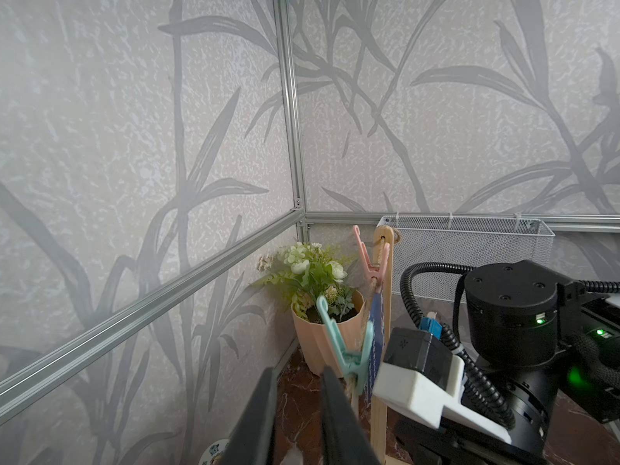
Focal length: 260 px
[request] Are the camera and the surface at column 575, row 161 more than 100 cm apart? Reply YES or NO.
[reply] NO.
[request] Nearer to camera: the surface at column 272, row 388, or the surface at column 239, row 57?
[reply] The surface at column 272, row 388.
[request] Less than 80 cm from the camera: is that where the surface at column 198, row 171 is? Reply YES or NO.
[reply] YES.
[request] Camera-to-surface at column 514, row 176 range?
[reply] Roughly 63.0 cm.
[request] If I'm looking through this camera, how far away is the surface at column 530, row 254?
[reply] Roughly 62.9 cm.
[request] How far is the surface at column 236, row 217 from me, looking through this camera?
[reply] Roughly 61.1 cm.
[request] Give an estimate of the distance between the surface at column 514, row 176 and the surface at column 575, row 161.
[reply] Roughly 10.3 cm.
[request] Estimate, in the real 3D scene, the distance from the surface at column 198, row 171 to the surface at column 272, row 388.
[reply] Roughly 49.1 cm.
